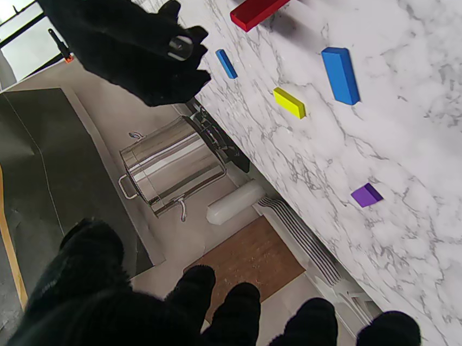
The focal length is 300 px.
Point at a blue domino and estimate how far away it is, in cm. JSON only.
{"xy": [336, 55], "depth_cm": 20.4}
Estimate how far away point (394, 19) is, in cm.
15.5
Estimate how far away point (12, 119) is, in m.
1.024
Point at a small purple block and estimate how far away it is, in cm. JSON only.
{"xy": [366, 196], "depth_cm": 30.5}
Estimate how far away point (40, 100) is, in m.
1.040
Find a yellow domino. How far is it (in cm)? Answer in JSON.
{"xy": [285, 99], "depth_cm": 32.5}
